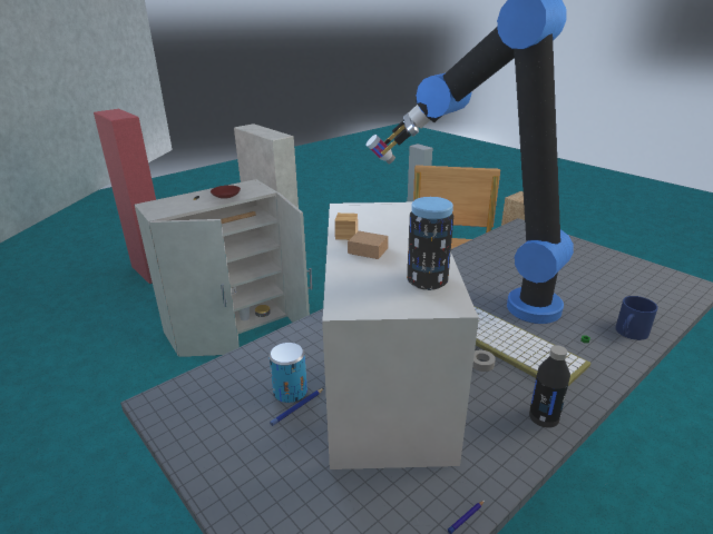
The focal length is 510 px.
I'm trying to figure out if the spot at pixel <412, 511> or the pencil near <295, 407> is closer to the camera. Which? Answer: The spot at pixel <412, 511>
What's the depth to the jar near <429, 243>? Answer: Roughly 80.4 cm
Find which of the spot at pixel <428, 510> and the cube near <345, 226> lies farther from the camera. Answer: The cube near <345, 226>
